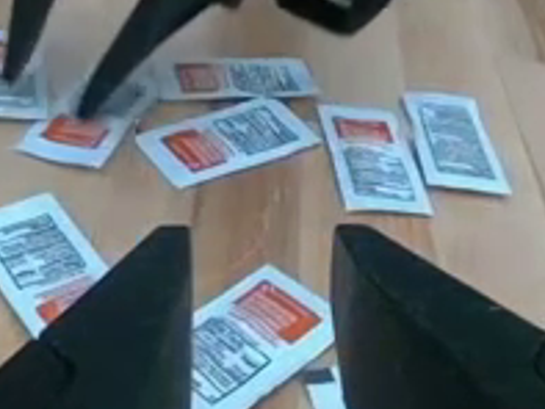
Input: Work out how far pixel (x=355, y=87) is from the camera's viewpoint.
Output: 367mm
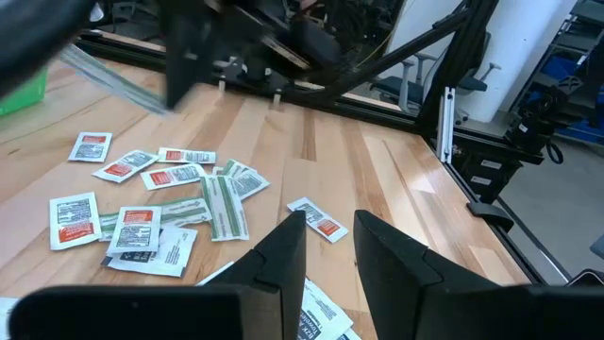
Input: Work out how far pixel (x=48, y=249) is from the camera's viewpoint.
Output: 216mm
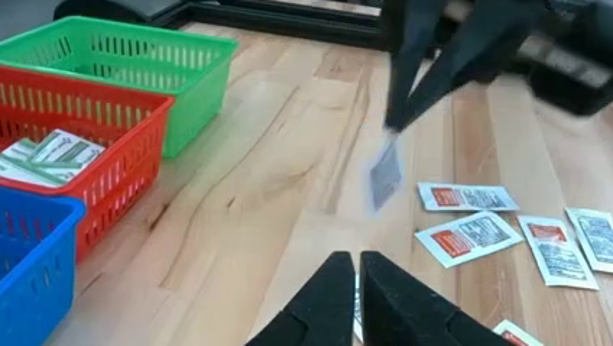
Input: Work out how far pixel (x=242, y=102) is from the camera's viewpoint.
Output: 417mm
